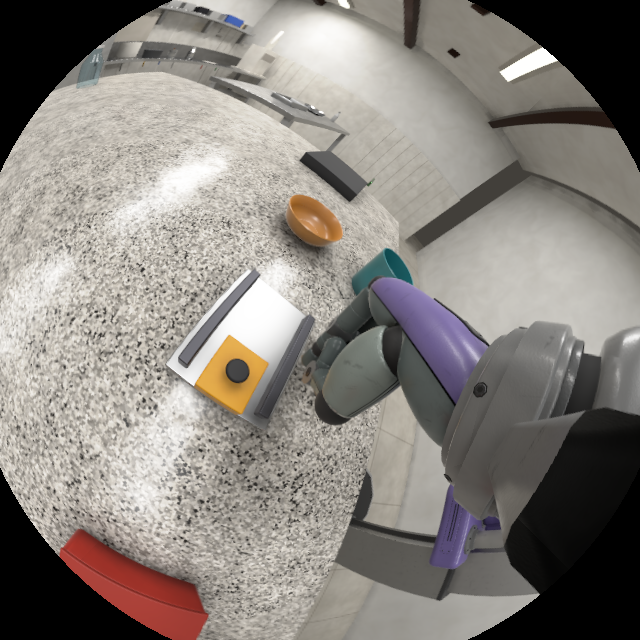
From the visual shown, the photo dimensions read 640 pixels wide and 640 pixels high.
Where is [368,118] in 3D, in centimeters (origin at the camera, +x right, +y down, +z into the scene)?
(84.1, -349.5, 243.4)

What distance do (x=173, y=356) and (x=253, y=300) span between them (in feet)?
0.382

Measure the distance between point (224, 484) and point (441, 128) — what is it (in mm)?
4552

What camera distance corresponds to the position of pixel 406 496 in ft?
4.217

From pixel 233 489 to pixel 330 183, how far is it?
2.457ft

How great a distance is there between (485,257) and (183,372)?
3.402m

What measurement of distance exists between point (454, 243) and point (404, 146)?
1972 mm

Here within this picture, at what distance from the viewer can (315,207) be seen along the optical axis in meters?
0.390

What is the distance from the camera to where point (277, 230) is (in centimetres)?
34.0

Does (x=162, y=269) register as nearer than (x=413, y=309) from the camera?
No

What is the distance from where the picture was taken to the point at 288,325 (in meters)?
0.266

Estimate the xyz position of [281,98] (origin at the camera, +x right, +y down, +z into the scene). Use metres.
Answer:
(-0.301, -1.729, 0.987)

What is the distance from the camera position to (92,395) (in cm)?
10.2

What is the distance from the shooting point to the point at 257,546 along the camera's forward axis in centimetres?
12.4

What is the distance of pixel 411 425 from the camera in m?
1.739

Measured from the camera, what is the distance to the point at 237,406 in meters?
0.167

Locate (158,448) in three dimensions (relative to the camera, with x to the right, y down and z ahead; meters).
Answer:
(-0.145, 0.115, 0.126)

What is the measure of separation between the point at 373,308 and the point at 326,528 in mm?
275

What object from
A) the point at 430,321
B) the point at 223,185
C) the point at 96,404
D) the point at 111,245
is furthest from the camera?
the point at 223,185

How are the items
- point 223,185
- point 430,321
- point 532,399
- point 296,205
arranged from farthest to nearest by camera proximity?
point 296,205 → point 223,185 → point 430,321 → point 532,399

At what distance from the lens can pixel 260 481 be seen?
0.168 m

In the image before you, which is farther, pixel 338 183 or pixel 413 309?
pixel 338 183

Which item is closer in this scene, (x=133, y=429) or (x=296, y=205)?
(x=133, y=429)
